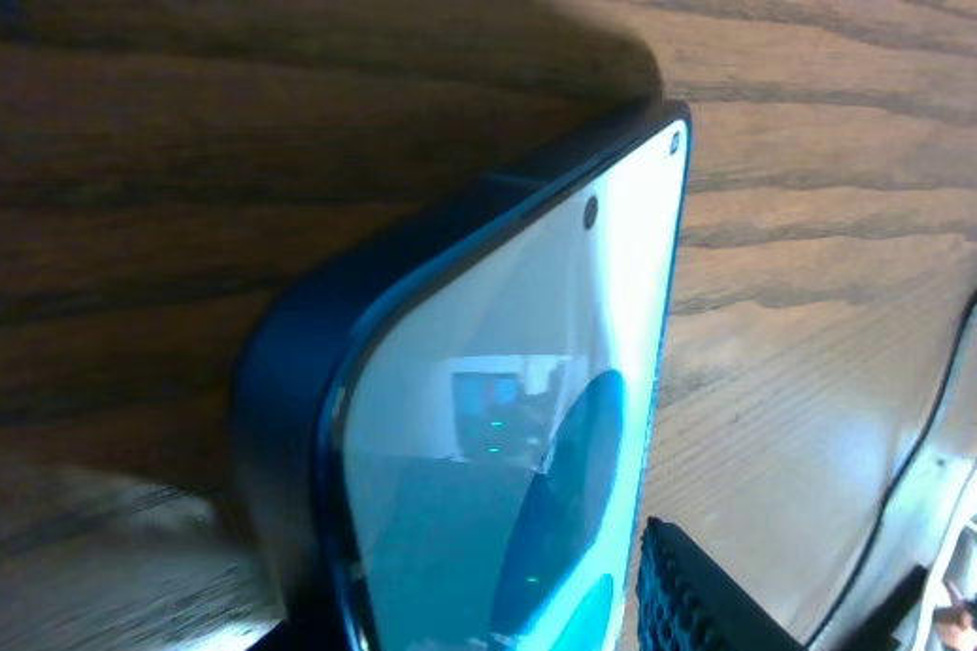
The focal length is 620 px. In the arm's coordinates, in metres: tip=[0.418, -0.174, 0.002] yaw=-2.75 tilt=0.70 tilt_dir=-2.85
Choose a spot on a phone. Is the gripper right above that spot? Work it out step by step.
Phone: at (446, 389)
Where the gripper would land: (522, 557)
Error right in the image ≈ -0.014 m
Error up in the image ≈ 0.039 m
Image right, in the arm's axes = (cos(yaw), sin(yaw)) = (cos(-2.75), sin(-2.75)) = (-0.924, -0.382)
Image up, in the arm's axes = (-sin(yaw), cos(yaw)) = (0.382, -0.924)
Move = error right × image right + error up × image up = -0.014 × (-0.924, -0.382) + 0.039 × (0.382, -0.924) = (0.028, -0.031) m
New position = tip + move = (0.418, -0.174) + (0.028, -0.031) = (0.446, -0.205) m
Distance to move = √(0.028² + (-0.031)²) = 0.042 m
Lined up (within 0.02 m)? 0.042 ≥ 0.02, so no
